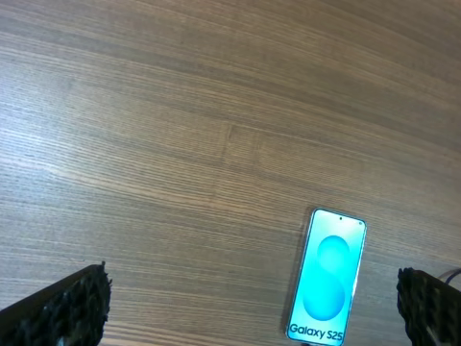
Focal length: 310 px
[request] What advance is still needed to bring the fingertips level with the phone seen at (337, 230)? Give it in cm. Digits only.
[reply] 22
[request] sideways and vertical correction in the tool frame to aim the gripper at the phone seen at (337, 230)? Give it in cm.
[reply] right 9 / down 14
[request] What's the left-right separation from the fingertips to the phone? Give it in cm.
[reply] right 9
